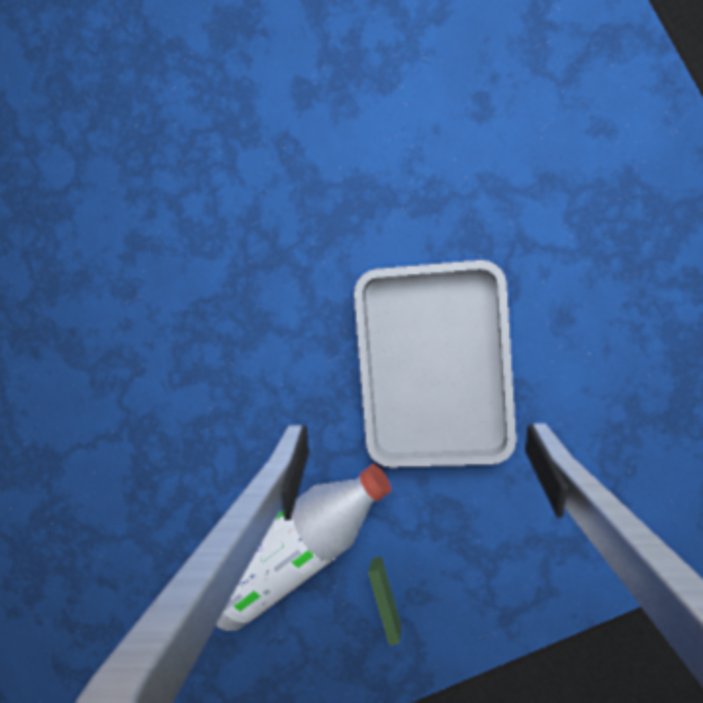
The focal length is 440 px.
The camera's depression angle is 76°.
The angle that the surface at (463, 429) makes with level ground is 0°.
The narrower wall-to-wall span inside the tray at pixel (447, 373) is 12.4 cm.
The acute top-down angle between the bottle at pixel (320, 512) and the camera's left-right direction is 40°.
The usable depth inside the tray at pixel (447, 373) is 1.9 cm.
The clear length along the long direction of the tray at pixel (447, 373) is 17.1 cm.
